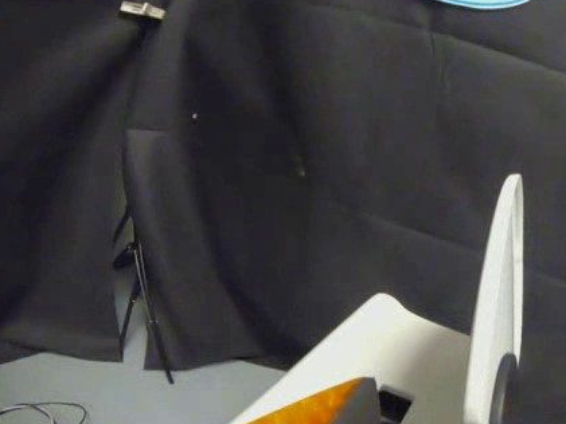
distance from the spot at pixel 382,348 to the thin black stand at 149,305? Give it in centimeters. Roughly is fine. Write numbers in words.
eighty-five centimetres
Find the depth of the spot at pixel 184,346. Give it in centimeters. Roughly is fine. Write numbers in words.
one hundred eighteen centimetres
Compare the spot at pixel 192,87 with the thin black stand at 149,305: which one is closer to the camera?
the spot at pixel 192,87
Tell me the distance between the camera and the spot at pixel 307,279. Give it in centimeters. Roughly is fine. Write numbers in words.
ninety-three centimetres
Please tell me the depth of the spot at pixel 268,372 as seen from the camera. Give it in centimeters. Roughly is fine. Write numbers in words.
one hundred twenty-three centimetres
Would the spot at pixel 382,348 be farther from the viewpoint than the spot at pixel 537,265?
no
